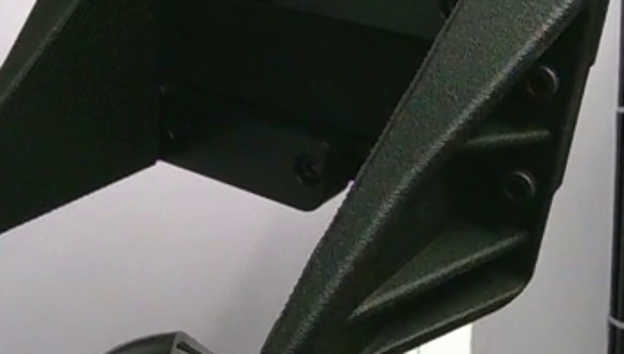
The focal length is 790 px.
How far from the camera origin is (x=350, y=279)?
12.4cm

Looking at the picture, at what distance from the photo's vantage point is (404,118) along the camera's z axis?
0.130 meters

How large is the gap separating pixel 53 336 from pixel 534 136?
0.681 meters

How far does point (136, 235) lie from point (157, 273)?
0.137 feet

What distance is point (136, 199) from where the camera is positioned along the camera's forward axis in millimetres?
740

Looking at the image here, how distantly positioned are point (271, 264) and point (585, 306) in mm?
312

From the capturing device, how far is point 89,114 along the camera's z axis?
0.163 m

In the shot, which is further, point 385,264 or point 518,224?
point 518,224

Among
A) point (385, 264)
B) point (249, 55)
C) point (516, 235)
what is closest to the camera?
point (385, 264)

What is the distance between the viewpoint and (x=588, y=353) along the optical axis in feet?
2.576

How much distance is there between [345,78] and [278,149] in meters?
0.022

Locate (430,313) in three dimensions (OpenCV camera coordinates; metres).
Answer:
(0.021, 0.024, 0.141)

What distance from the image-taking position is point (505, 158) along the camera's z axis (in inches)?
5.81

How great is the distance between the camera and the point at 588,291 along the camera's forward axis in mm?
779

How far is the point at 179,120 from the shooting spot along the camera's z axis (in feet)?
0.603

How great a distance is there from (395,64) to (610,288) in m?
0.691

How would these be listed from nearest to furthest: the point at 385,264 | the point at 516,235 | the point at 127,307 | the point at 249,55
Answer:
the point at 385,264, the point at 516,235, the point at 249,55, the point at 127,307

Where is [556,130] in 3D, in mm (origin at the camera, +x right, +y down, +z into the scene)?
(46, -9, 151)

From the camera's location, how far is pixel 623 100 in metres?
0.755

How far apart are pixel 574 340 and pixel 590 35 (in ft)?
2.280

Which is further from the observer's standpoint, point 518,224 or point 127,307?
point 127,307

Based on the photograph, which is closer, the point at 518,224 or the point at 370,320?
the point at 370,320

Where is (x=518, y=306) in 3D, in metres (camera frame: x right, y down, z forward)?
(0.202, 0.127, 0.778)
